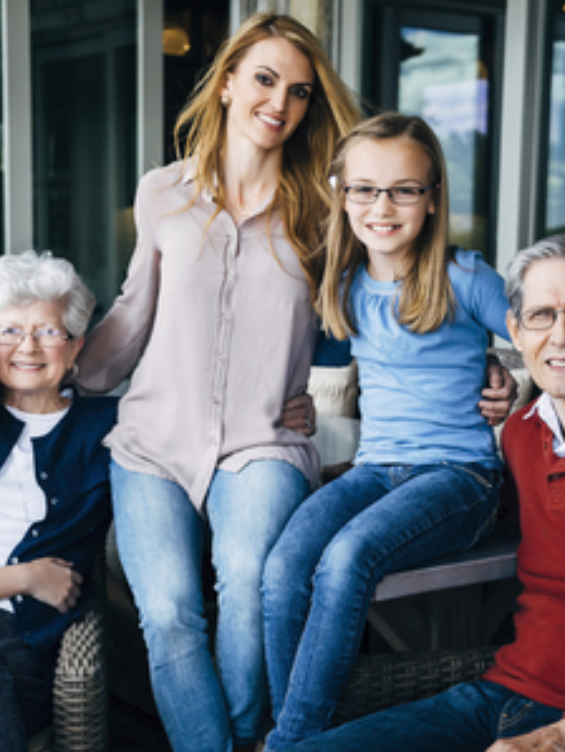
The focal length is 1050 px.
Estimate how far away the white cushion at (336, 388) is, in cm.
365.2
